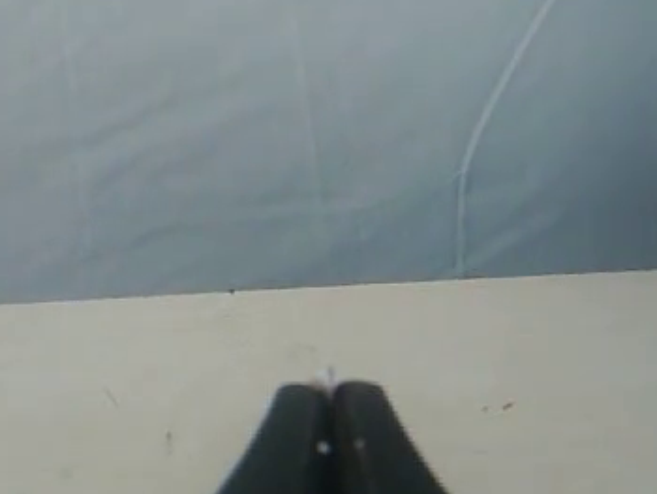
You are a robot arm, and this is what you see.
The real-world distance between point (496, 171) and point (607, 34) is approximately 5.9 inches.
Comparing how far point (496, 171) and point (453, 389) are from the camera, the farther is point (496, 171).
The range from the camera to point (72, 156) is 32.9 inches.
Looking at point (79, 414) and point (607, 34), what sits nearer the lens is point (79, 414).
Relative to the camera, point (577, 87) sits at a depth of 31.7 inches.
